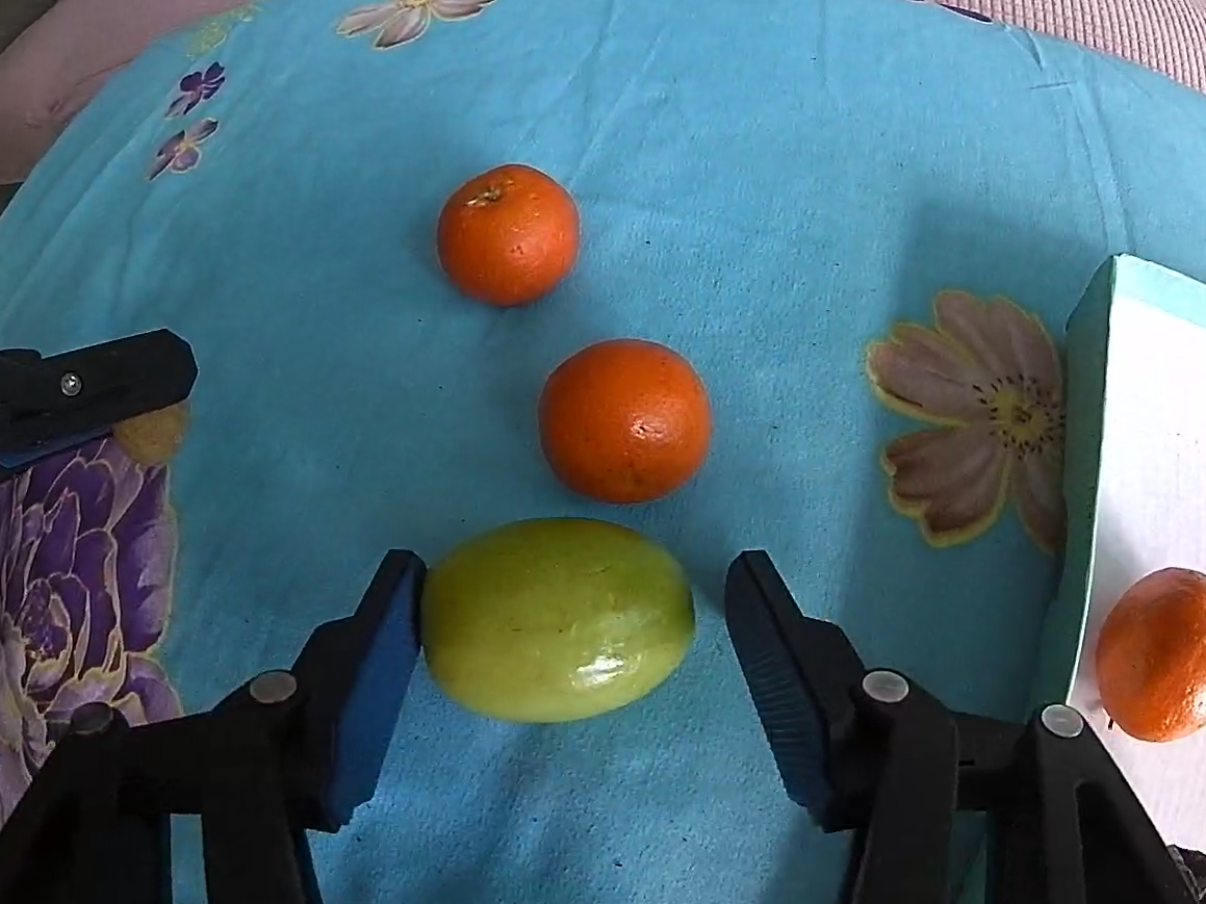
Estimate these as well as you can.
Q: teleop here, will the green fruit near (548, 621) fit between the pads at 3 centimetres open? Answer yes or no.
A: no
